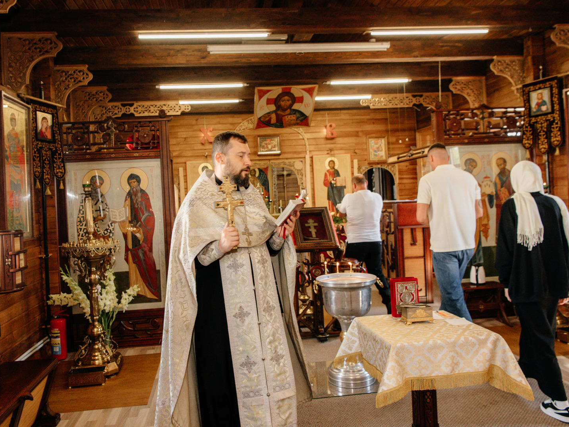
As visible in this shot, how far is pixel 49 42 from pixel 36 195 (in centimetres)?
172

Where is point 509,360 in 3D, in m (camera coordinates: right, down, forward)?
(1.10, 0.72, 2.19)

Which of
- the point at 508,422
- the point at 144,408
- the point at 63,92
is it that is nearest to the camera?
the point at 508,422

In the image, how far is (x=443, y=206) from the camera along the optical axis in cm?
379

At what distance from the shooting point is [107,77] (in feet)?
24.3

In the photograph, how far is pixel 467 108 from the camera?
5.40 m

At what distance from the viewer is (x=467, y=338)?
7.32 feet

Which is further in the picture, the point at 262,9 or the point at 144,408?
the point at 262,9

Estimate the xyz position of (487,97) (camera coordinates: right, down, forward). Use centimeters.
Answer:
(345, -197, 763)

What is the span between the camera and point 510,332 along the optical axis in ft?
15.6

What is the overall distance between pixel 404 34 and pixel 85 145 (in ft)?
13.1

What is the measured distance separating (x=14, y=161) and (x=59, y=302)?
143 centimetres

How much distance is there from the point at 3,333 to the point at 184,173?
278 inches

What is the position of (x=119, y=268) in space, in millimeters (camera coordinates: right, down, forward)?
(-1903, 636, 5166)

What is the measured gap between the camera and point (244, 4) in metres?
5.81

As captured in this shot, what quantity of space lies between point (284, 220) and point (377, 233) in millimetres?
3273

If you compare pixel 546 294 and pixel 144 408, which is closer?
pixel 546 294

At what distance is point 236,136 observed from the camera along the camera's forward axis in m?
2.45

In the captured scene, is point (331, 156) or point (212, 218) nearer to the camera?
point (212, 218)

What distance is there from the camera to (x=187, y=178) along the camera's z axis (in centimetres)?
1081

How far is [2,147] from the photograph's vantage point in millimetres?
3956

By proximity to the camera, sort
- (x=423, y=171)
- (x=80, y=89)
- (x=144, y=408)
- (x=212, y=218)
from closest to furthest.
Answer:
(x=212, y=218)
(x=144, y=408)
(x=80, y=89)
(x=423, y=171)

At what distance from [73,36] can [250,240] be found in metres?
3.85
